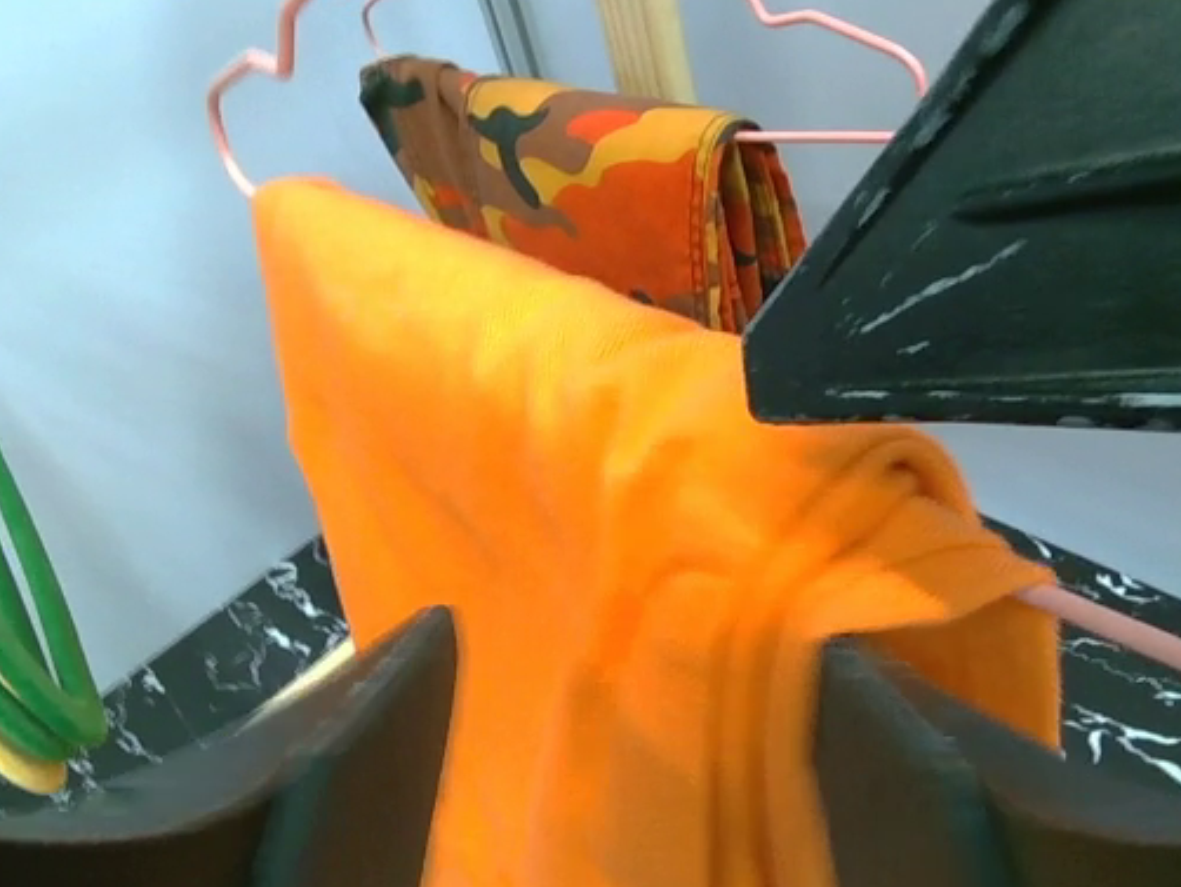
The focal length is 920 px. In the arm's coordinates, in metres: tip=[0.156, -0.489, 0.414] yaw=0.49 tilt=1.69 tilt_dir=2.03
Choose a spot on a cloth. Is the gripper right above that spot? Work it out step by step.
Cloth: at (634, 194)
Where the gripper would land: (633, 638)
Offset right in the image ~ -0.019 m
Offset up in the image ~ 0.331 m
Image right, in the arm's axes = (cos(yaw), sin(yaw)) = (cos(0.49), sin(0.49)) = (0.882, 0.471)
Image up, in the arm's axes = (-sin(yaw), cos(yaw)) = (-0.471, 0.882)
Move = offset right * image right + offset up * image up = -0.019 * (0.882, 0.471) + 0.331 * (-0.471, 0.882) = (-0.173, 0.283) m
New position = tip + move = (0.156, -0.489) + (-0.173, 0.283) = (-0.017, -0.206) m
Distance to move = sqrt((-0.173)**2 + 0.283**2) = 0.332 m
Lined up (within 0.02 m)? 0.332 >= 0.02, so no
